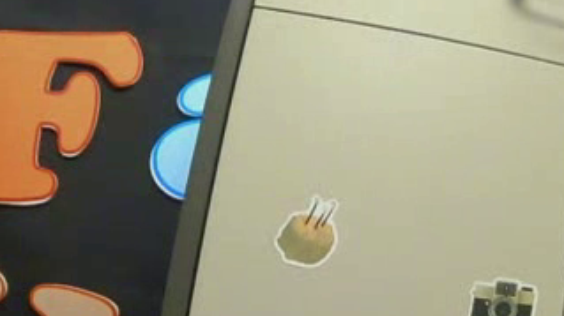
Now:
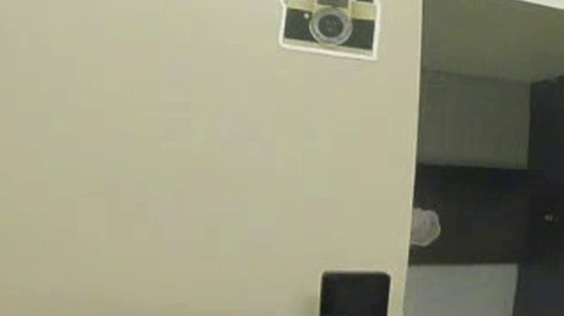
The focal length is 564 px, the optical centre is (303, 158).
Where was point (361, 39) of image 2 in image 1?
out of view
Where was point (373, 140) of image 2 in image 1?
out of view
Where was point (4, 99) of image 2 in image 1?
out of view
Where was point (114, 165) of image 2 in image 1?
out of view
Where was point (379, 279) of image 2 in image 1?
out of view
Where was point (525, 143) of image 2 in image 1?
out of view
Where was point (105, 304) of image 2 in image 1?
out of view
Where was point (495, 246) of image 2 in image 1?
out of view
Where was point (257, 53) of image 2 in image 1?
out of view
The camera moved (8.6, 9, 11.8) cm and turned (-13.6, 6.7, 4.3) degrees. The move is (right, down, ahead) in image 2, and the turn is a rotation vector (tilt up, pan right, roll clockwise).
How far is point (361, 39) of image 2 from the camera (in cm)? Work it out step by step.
In image 1: out of view, so can't triangulate
Depth by eye ≈ 27.9 cm
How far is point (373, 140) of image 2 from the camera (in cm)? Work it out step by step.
In image 1: out of view, so can't triangulate
Depth by eye ≈ 27.9 cm
